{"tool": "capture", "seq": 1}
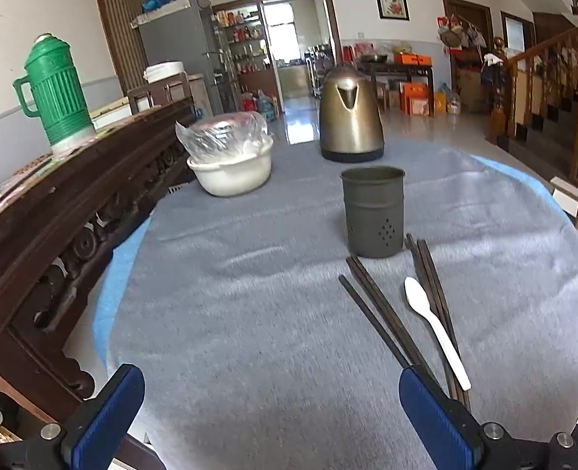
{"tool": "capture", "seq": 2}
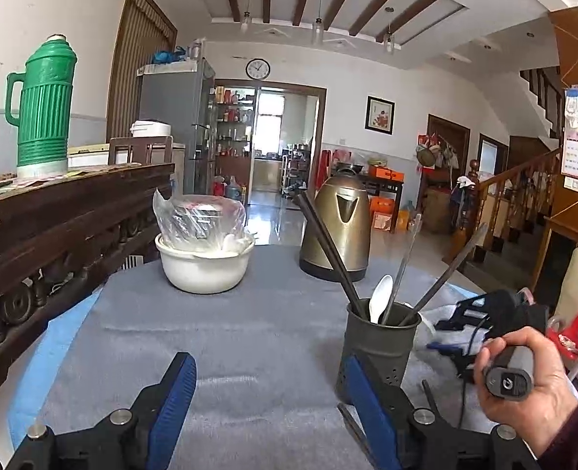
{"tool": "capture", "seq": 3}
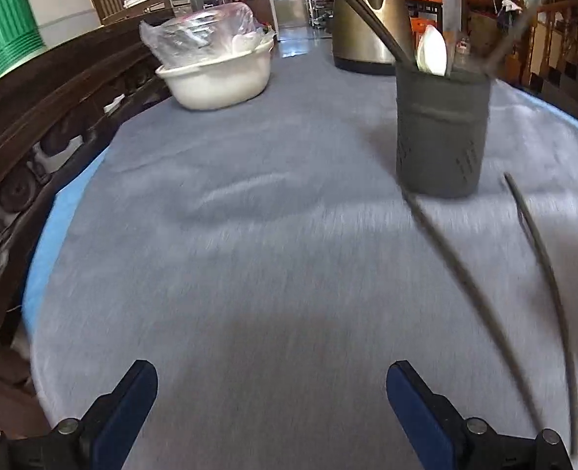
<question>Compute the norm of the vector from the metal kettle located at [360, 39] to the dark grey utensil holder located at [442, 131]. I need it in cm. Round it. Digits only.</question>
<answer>36</answer>
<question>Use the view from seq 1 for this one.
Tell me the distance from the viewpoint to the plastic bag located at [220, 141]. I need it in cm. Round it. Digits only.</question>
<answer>56</answer>
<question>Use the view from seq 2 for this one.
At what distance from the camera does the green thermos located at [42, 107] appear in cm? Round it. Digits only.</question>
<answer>42</answer>
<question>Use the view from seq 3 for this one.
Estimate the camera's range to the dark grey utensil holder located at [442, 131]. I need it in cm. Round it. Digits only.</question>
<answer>18</answer>
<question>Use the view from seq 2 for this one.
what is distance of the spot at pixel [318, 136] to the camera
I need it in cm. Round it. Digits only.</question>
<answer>457</answer>
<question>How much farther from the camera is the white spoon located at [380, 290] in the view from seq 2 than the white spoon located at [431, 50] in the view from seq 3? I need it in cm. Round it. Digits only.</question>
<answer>13</answer>
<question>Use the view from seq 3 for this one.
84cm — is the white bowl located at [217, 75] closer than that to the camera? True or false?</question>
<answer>True</answer>
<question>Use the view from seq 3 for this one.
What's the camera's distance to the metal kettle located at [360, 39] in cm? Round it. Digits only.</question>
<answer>43</answer>
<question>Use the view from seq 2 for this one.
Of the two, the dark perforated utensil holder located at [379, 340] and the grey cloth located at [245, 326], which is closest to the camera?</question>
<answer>dark perforated utensil holder</answer>
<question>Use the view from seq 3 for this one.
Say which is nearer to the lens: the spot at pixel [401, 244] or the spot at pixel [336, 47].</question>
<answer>spot at pixel [401, 244]</answer>
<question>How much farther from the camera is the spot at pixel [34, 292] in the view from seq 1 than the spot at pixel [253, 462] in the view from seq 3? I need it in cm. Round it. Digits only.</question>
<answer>20</answer>
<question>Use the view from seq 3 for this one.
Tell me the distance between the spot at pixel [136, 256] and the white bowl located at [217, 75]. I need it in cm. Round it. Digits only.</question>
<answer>28</answer>
